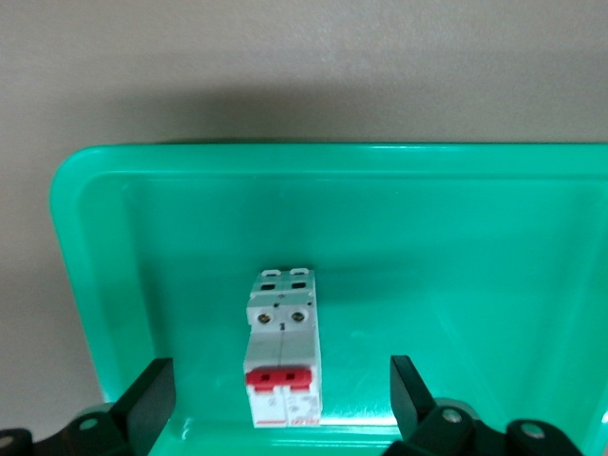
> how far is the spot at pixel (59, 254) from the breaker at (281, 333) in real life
I'd say 15.2 cm.
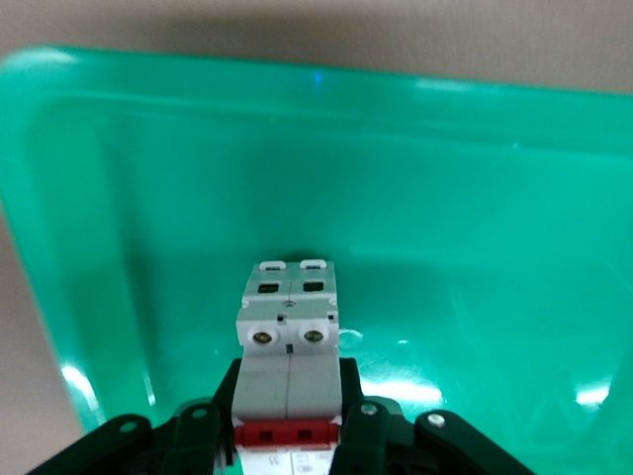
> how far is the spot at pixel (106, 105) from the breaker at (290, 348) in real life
I'd say 11.3 cm.
